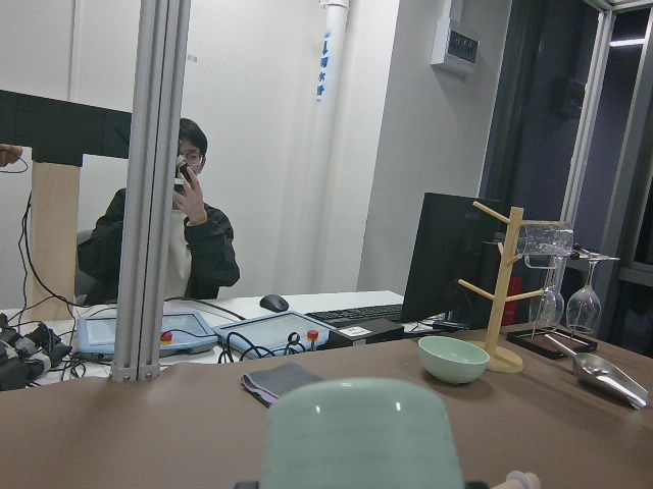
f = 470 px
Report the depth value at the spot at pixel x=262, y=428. Approx. 0.65 m.
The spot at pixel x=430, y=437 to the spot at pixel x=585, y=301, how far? Approx. 1.23 m.
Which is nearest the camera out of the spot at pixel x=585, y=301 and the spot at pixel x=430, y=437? The spot at pixel x=430, y=437.
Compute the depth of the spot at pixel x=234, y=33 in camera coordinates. Approx. 2.62 m.
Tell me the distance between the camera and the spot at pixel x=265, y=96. Approx. 2.80 m.
